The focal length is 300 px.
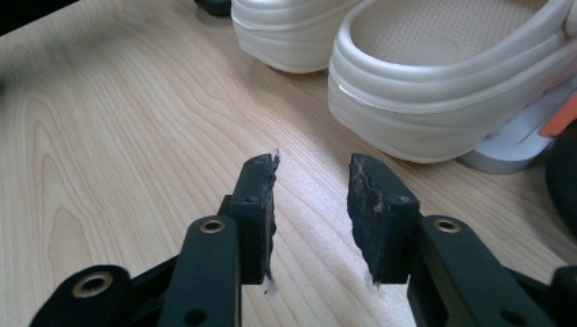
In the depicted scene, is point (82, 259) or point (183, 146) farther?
point (183, 146)

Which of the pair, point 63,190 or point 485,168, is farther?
point 63,190

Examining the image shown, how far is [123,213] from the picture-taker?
0.183 metres

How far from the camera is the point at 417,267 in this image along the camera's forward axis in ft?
0.238

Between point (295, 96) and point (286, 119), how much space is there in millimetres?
23

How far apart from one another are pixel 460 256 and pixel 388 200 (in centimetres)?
2.0

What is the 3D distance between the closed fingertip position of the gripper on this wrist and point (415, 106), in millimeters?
54

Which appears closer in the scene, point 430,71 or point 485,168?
point 430,71

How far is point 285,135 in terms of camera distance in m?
0.196

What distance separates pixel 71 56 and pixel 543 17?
38.1 cm

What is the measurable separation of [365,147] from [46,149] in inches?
9.49

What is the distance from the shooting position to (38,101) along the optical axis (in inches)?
10.63

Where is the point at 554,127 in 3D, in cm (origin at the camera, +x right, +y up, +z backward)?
(13.3, 1.8, -14.6)

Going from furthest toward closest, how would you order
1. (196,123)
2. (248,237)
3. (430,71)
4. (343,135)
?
(196,123) → (343,135) → (430,71) → (248,237)

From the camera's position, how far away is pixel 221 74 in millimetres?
245

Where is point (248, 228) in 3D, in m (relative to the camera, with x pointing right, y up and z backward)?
(-0.010, -0.016, -0.074)

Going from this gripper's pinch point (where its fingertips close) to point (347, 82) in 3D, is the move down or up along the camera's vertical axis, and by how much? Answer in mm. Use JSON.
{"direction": "up", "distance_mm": 44}

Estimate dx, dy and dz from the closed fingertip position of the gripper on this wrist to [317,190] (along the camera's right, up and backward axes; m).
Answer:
(0.008, -0.009, -0.057)

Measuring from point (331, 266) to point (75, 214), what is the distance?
0.540 feet

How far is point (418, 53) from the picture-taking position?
158 millimetres

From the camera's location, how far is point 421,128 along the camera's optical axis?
12.8 centimetres

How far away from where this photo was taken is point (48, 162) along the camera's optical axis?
0.725 ft

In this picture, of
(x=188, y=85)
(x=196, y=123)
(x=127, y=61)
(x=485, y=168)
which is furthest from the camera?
(x=127, y=61)

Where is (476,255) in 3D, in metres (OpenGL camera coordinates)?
(0.039, -0.019, -0.061)

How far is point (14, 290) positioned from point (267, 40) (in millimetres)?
206

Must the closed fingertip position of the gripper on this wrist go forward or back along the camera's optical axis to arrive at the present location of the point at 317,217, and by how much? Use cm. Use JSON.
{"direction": "forward", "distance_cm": 4.8}

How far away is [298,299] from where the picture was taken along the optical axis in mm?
139
